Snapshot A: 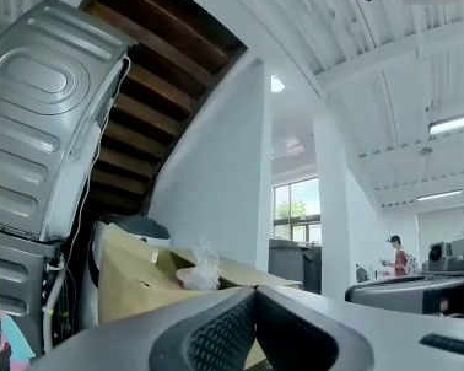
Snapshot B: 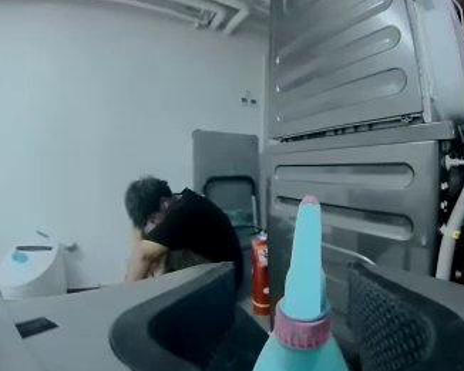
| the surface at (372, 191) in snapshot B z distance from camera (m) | 0.35 |
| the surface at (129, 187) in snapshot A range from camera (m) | 1.96 |
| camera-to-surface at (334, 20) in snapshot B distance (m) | 0.38 |
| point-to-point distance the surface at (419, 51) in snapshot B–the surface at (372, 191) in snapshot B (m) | 0.28 |
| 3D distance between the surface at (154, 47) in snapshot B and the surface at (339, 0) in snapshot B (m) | 1.84 |
